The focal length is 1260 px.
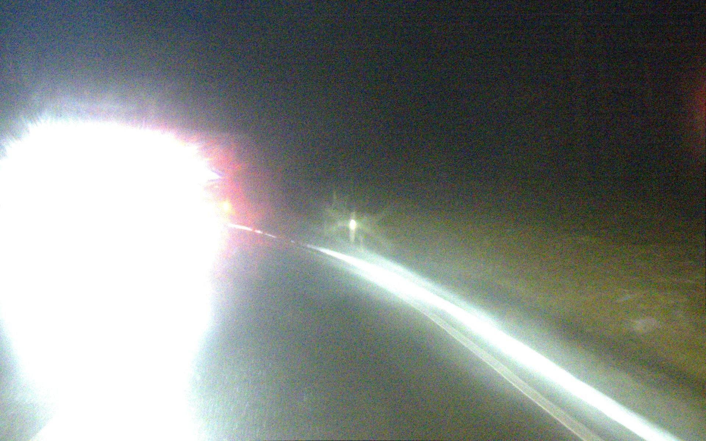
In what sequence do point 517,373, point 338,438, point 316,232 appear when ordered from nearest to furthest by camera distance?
point 338,438 < point 517,373 < point 316,232

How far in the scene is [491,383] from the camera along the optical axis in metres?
11.1

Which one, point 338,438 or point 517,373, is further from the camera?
point 517,373

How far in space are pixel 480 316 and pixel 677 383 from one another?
4.38 meters

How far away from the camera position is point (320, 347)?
13.2 m

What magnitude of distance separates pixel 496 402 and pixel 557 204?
18.8 meters

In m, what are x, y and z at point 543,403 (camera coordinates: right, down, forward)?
(1.52, 1.47, 9.92)

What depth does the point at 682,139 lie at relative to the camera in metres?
11.2

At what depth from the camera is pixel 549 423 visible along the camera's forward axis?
9041mm

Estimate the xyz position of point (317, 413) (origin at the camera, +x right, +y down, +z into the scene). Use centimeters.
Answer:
(-25, 145, 930)

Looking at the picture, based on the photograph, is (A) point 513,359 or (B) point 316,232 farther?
(B) point 316,232

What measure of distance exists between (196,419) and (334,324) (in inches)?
258

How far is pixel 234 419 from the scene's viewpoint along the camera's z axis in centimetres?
895

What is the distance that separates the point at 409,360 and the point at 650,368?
7.68 feet

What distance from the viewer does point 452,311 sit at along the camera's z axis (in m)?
17.3

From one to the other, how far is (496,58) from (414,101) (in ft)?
37.5

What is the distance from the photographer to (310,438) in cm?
826

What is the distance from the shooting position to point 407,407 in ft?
31.2

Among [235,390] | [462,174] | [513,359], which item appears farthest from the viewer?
[462,174]

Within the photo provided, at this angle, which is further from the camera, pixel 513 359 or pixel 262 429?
pixel 513 359

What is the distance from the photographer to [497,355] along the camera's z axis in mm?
12645

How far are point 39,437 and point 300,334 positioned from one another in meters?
6.81

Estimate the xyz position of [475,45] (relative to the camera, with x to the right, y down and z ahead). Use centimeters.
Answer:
(322, -437, 3252)
